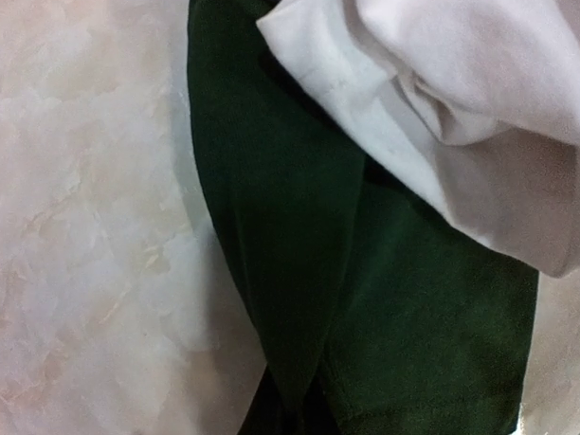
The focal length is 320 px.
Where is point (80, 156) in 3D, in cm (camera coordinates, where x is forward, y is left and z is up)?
(9.1, 7.0, 2.0)

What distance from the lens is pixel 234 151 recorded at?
0.089 metres

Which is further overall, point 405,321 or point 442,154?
point 405,321

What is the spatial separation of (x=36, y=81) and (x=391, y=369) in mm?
167

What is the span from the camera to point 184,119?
95 mm

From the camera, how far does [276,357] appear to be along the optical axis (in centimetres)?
8.2

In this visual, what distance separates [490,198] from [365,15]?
0.186 feet

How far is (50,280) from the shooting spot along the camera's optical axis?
0.089 metres

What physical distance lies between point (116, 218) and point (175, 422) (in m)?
0.074

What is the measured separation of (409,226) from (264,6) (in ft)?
0.277

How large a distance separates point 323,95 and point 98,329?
101 millimetres

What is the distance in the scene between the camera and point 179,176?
9.5 cm

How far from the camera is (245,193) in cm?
8.9

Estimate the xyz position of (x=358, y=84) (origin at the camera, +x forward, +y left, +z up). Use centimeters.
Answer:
(7.3, -1.7, 3.2)

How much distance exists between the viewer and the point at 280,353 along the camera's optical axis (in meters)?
0.083

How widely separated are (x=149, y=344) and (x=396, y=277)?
83 millimetres

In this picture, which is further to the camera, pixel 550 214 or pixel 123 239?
pixel 123 239

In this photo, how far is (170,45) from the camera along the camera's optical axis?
0.094 meters

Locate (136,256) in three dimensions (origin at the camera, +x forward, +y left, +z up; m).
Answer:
(0.093, 0.048, -0.012)

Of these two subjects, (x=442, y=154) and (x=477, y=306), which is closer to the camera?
(x=442, y=154)

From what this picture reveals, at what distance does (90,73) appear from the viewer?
0.091 meters
